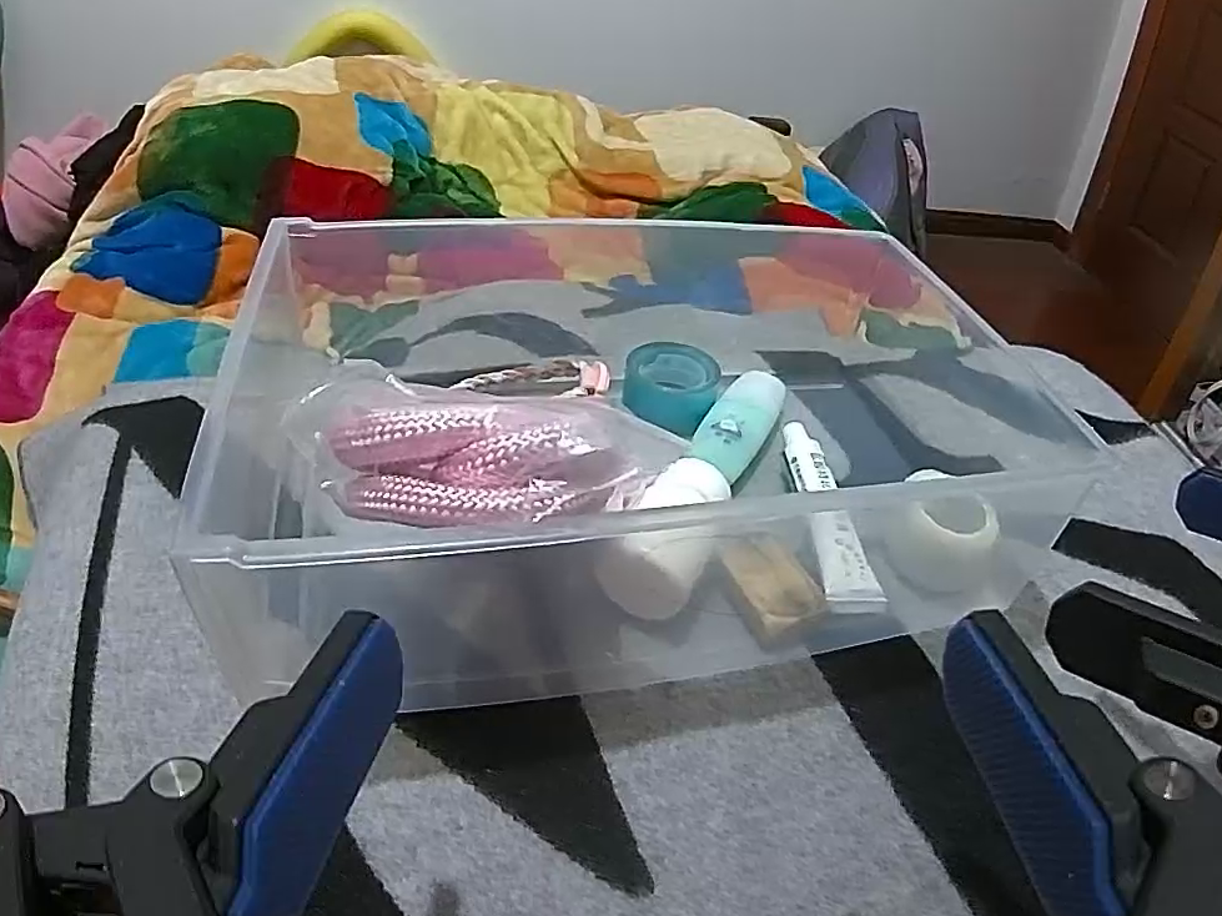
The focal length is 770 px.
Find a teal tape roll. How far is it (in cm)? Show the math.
Pixel: (669, 383)
Edges: (626, 363), (712, 403)
Apparent size = √((712 - 626)² + (403 - 363)²) = 95 px
Physical size ≈ 3.8 cm
Depth = focal length × physical size / apparent size = 770 × 3.8 / 95 = 30.8 cm
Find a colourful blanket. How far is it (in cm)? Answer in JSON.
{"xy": [451, 159], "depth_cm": 77.8}
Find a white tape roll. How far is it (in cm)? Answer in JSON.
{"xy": [950, 539], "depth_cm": 20.4}
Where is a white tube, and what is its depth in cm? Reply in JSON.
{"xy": [831, 533], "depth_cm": 18.2}
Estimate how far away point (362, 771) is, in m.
0.091
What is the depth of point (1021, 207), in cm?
230.1
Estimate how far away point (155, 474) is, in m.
0.233
